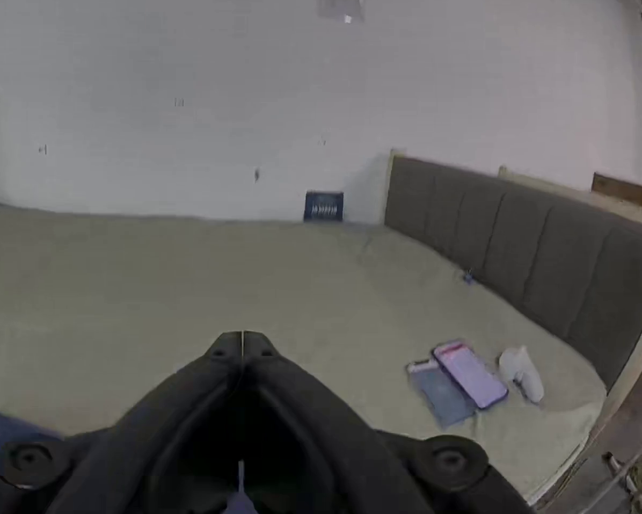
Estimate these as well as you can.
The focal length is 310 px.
Is the point at x=115, y=224 less than 160 centimeters out from the lens? yes
Which would the camera see as farther away: the point at x=404, y=371 or the point at x=365, y=317? The point at x=365, y=317 lies farther out.
Is the point at x=438, y=87 or the point at x=366, y=49 the nearer one? the point at x=366, y=49
Give the depth of the point at x=253, y=99 relative to the camera. Around 107.9 centimeters.
Tell me how far into the scene the point at x=111, y=106 sits, measured from the camera. About 89.5 centimeters.
Tell me the distance between the point at x=404, y=371 and the point at x=253, y=99. approx 107.8 centimeters
